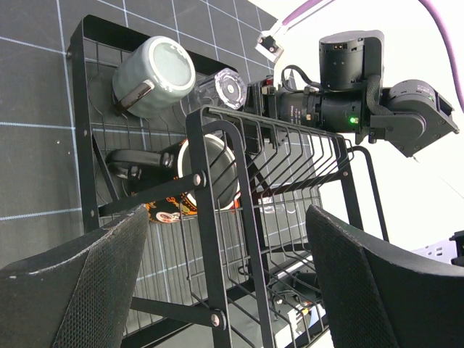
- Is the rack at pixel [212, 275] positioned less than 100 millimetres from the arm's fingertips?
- yes
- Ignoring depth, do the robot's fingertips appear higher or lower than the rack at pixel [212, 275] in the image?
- Higher.
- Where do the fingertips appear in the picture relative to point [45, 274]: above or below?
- Above.
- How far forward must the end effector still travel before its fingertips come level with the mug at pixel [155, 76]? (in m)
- 0.237 metres.
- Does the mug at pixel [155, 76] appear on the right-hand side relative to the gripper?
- no
